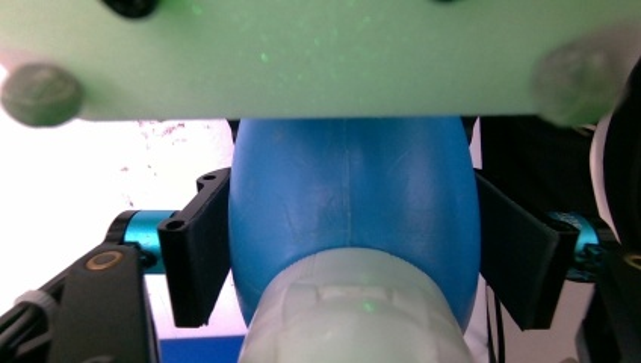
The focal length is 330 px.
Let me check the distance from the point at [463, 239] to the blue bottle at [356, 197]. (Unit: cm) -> 2.6 centimeters
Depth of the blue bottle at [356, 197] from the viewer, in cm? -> 6.8 centimeters
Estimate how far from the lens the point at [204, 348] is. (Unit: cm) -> 30.8 centimeters
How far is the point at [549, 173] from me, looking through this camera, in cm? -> 33.1 centimeters
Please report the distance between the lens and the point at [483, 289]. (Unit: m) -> 0.275 meters
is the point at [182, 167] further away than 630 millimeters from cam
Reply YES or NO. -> NO
